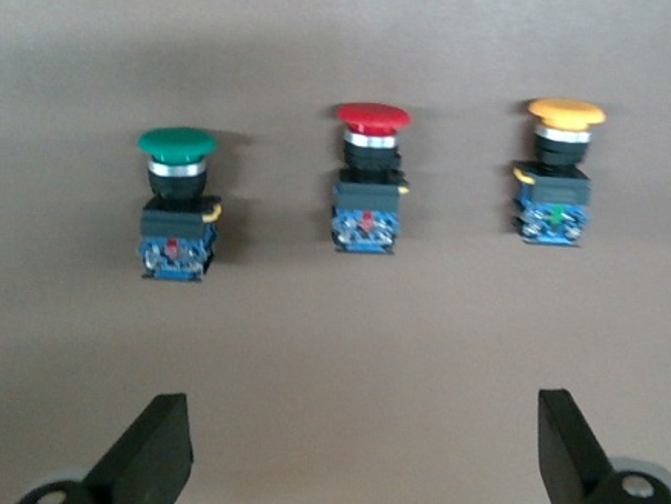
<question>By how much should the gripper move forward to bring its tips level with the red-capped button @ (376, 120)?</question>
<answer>0.148 meters</answer>
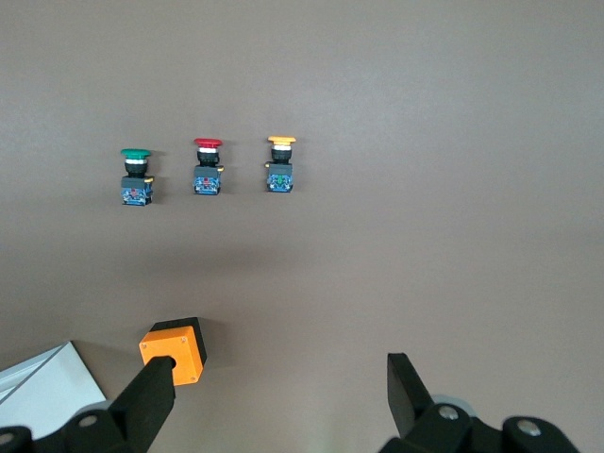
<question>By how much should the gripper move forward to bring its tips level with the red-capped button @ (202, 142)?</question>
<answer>0.356 meters</answer>
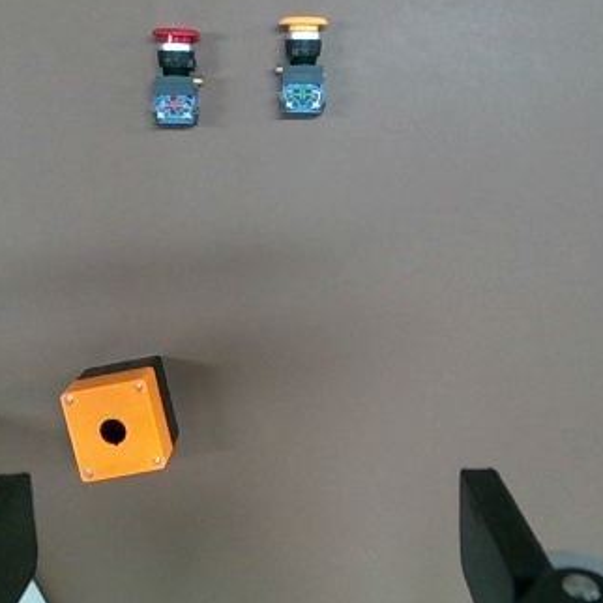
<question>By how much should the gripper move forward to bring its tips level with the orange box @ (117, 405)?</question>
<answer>0.406 meters</answer>
